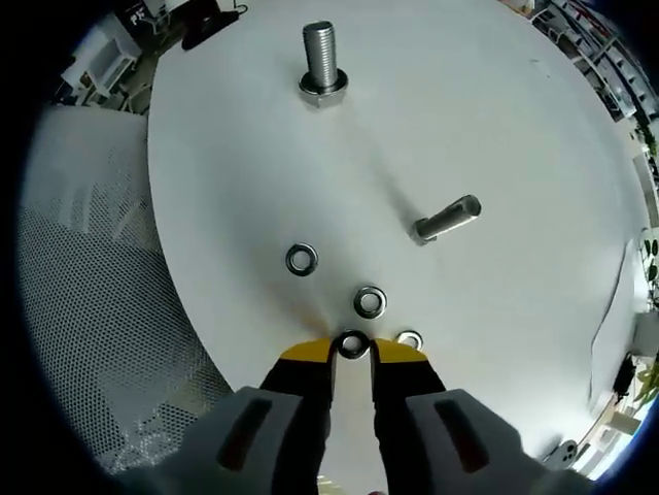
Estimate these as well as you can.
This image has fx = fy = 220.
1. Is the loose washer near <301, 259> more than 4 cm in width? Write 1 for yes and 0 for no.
0
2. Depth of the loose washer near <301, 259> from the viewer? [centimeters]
Depth: 12.9 cm.
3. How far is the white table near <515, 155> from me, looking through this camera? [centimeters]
Looks like 13.7 cm.
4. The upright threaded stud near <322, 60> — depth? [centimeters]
10.0 cm from the camera.
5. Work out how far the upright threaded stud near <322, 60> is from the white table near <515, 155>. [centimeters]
They're about 17.4 cm apart.
